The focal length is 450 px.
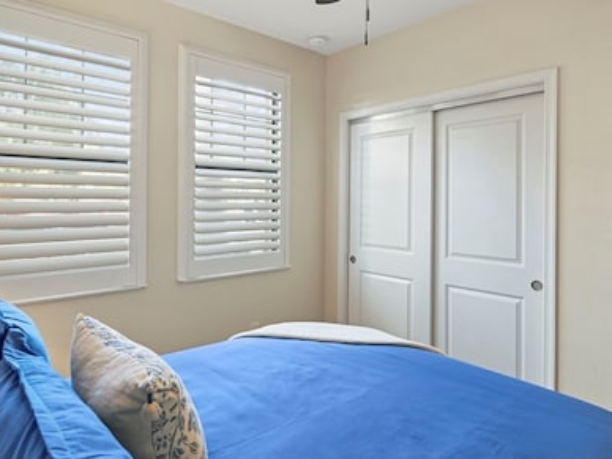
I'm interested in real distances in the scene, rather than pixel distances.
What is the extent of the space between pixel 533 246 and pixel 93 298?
2.52m

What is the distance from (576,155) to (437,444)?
1.87 m

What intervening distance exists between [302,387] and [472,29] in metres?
2.39

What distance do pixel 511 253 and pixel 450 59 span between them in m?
1.28

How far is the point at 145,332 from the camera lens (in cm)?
276

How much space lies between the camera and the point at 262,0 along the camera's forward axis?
2.68 m

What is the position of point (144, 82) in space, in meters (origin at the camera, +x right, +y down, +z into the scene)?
(-0.97, -0.88, 2.62)

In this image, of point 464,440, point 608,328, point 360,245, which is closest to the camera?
point 464,440

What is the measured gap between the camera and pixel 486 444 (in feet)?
3.98

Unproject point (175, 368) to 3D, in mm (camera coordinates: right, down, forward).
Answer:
(-486, 509, 1700)

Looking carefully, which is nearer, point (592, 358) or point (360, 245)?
point (592, 358)

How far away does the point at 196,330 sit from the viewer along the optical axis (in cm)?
300

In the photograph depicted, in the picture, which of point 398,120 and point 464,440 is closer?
point 464,440

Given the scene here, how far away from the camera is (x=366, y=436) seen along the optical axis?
4.09ft

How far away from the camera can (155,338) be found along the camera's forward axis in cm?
281

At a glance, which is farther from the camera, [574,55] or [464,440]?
[574,55]

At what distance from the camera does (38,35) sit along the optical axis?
2196 millimetres

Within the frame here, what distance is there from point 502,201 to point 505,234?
20 centimetres

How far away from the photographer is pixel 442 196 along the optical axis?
3.15 metres

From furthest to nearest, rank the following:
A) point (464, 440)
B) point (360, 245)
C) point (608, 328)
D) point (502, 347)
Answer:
point (360, 245) → point (502, 347) → point (608, 328) → point (464, 440)

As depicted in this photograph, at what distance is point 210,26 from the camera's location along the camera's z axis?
2918mm

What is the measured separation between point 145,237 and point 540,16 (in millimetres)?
2578

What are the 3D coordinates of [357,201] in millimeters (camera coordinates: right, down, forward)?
(403, -237, 3660)
